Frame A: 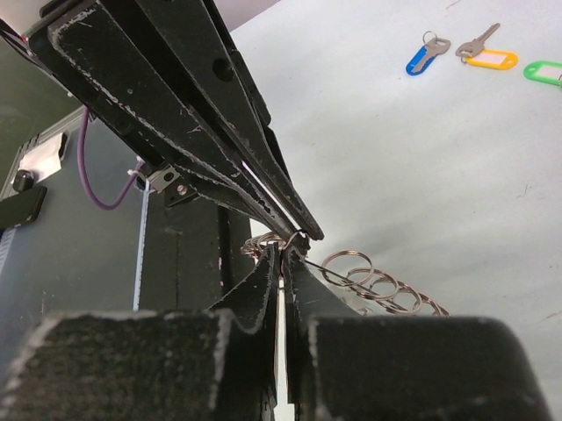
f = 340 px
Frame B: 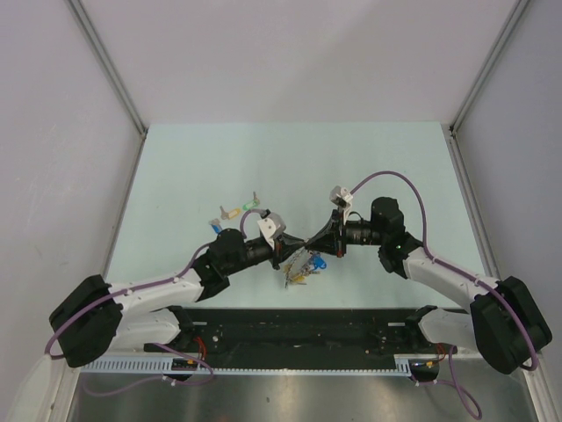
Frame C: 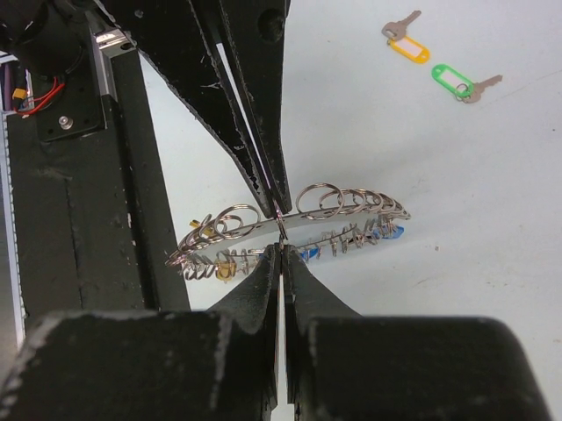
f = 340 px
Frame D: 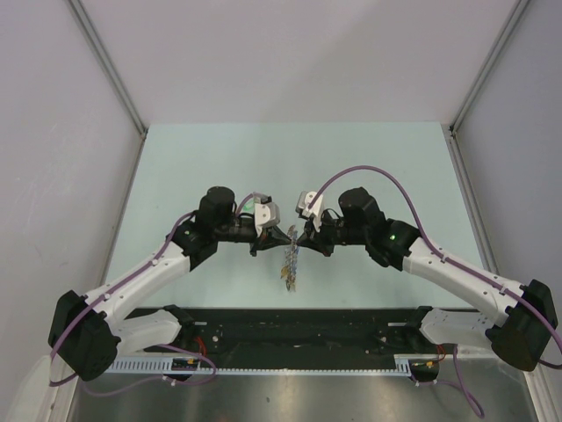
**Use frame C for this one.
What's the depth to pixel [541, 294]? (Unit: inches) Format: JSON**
{"result_in": 12.7}

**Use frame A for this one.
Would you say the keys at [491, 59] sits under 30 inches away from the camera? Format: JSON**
{"result": true}

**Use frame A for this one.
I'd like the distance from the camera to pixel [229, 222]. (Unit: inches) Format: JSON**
{"result_in": 16.6}

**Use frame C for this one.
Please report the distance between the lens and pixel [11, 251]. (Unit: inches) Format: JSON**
{"result_in": 13.8}

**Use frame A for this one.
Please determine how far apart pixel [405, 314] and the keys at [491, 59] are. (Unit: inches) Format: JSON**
{"result_in": 10.9}

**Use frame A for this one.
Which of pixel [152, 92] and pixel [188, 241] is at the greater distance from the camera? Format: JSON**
{"result": "pixel [188, 241]"}

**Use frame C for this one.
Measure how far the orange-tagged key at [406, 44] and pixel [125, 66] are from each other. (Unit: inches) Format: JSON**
{"result_in": 12.9}

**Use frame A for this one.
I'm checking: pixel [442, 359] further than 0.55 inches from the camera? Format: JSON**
{"result": true}

